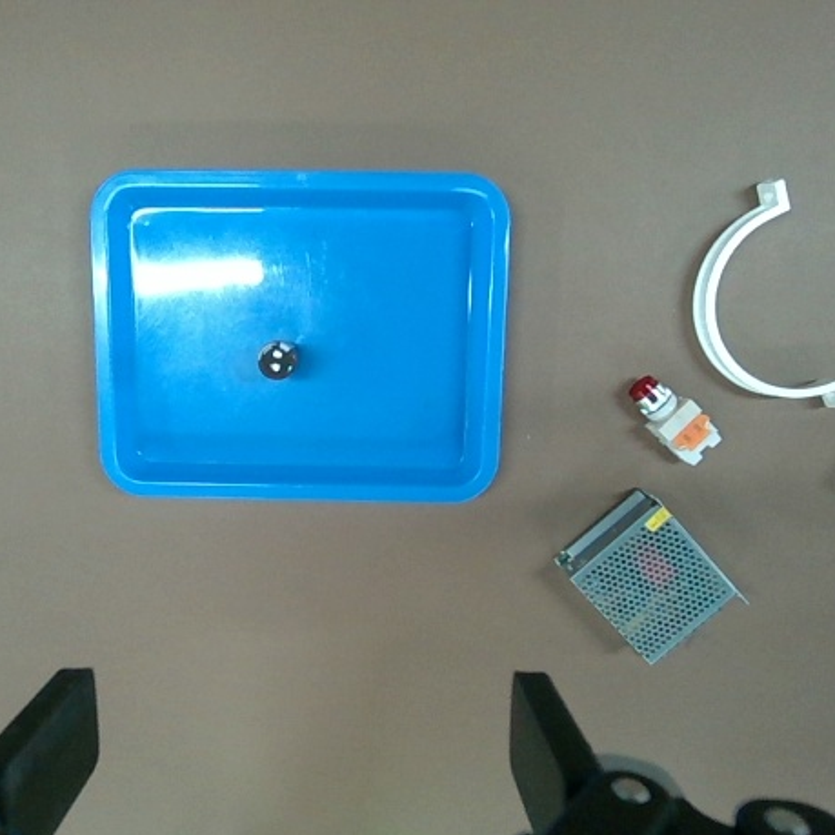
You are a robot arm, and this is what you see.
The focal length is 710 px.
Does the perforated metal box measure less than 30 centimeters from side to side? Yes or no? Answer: yes
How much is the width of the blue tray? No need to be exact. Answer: 33 centimeters
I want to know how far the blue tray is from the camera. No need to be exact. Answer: 59 centimeters
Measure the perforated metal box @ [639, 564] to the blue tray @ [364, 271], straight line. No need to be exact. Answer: 34 centimeters
